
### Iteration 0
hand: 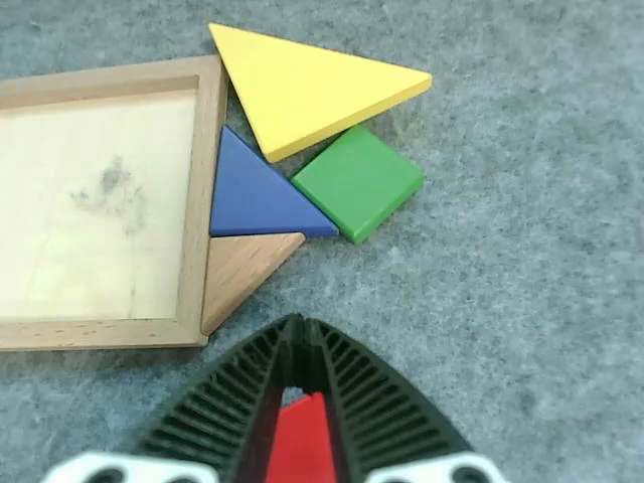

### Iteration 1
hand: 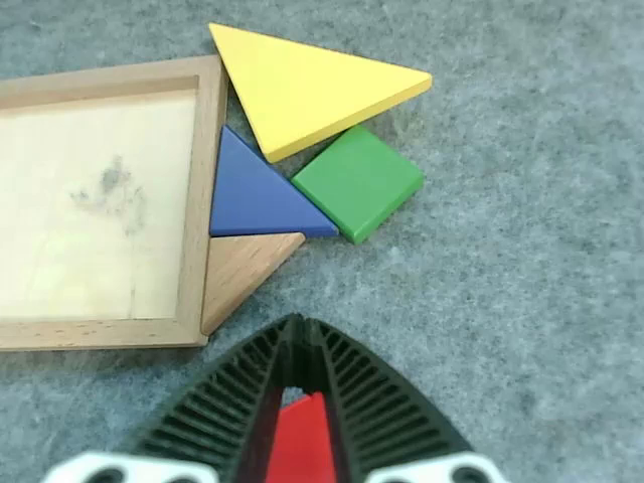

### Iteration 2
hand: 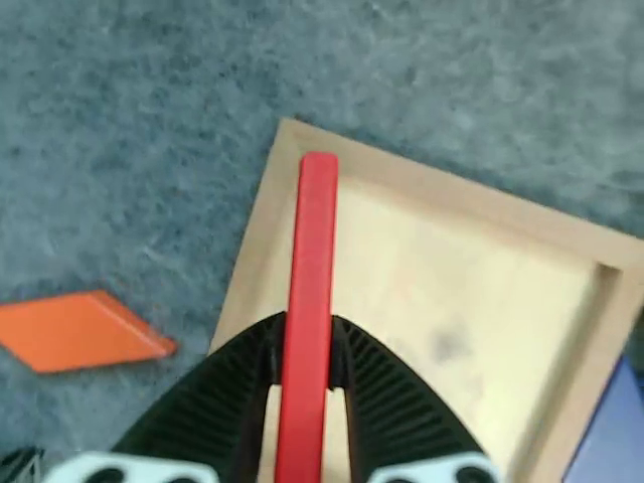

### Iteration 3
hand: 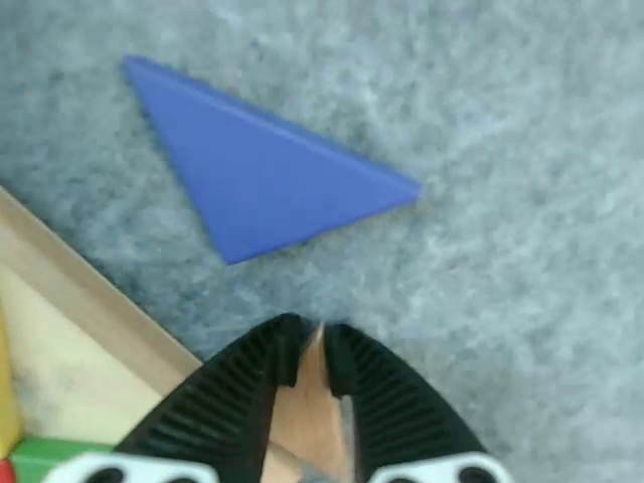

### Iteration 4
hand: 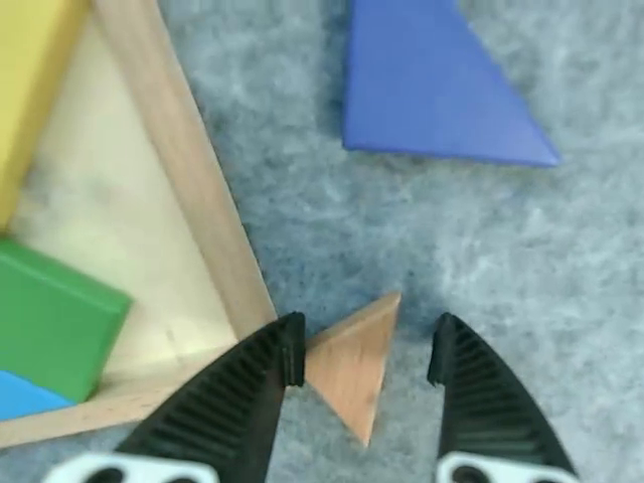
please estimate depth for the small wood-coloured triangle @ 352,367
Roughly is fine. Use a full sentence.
The range from the camera to the small wood-coloured triangle @ 352,367 is 11 centimetres.
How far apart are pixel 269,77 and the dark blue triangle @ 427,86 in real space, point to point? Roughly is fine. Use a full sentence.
As the crow flies, pixel 269,77 to the dark blue triangle @ 427,86 is 4 centimetres.
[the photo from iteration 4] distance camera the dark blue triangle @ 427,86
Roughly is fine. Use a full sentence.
Measured from the camera, the dark blue triangle @ 427,86 is 9 centimetres away.
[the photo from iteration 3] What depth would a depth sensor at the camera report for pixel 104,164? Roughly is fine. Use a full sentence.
The estimated depth of pixel 104,164 from the camera is 11 centimetres.
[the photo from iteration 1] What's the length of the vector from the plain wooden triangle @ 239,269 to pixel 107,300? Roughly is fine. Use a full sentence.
A string stretched from the plain wooden triangle @ 239,269 to pixel 107,300 would measure 5 centimetres.
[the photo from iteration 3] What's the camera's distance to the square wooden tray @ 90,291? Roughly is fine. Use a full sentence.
In camera coordinates, the square wooden tray @ 90,291 has a depth of 11 centimetres.
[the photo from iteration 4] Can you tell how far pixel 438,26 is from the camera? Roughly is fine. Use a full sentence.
Along the camera's viewing axis, pixel 438,26 is 9 centimetres out.
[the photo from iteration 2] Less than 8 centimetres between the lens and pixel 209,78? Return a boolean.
false
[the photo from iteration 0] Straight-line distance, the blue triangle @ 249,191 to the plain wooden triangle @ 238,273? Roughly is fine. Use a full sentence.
The straight-line distance between the blue triangle @ 249,191 and the plain wooden triangle @ 238,273 is 3 centimetres.
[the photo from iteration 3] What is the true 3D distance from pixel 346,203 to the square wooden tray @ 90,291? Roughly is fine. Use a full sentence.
A string stretched from pixel 346,203 to the square wooden tray @ 90,291 would measure 7 centimetres.
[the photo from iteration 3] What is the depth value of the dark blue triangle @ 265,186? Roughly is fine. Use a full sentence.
The picture puts the dark blue triangle @ 265,186 at a depth of 9 centimetres.
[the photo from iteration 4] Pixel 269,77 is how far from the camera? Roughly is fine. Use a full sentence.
From where the picture was taken, pixel 269,77 is about 10 centimetres away.
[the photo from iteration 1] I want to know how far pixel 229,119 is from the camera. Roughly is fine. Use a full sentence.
Pixel 229,119 sits 19 centimetres from the camera.
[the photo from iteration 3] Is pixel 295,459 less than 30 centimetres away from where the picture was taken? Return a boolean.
true
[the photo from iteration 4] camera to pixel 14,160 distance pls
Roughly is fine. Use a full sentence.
Pixel 14,160 has a depth from the camera of 10 centimetres.
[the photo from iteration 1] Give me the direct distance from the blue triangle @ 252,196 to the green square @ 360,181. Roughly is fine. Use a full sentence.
A straight line from the blue triangle @ 252,196 to the green square @ 360,181 would be 4 centimetres long.
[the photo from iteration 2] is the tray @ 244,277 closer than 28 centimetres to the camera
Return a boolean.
true
